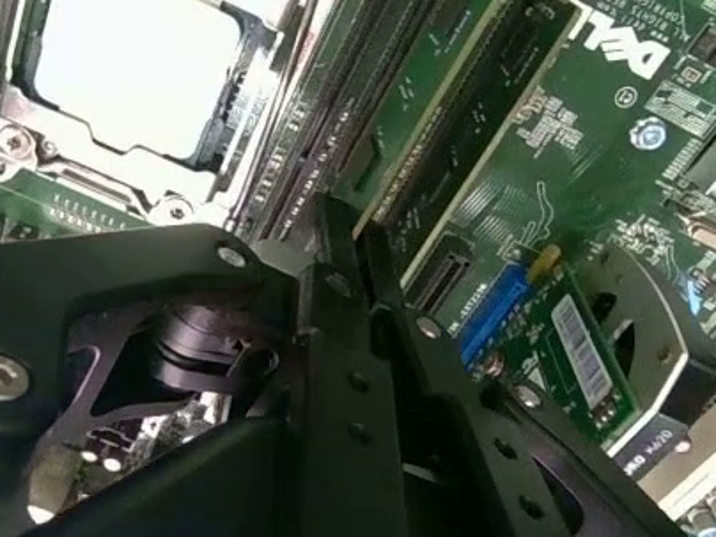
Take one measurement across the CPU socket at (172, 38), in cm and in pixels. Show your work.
Actual size: about 7.0 cm
Opposite edges: (15, 2), (301, 69)
Apparent size = sqrt((301 - 15)^2 + (69 - 2)^2) = 294 px
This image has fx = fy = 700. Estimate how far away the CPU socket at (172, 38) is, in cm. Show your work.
Depth = focal length * actual size / apparent size = 700 * 7.0 / 294 = 16.7 cm
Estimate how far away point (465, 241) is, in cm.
19.2
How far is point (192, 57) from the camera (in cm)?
16.6
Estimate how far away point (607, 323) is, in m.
0.153
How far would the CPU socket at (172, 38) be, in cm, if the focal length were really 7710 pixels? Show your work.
Depth = focal length * actual size / apparent size = 7710 * 7.0 / 294 = 183.6 cm
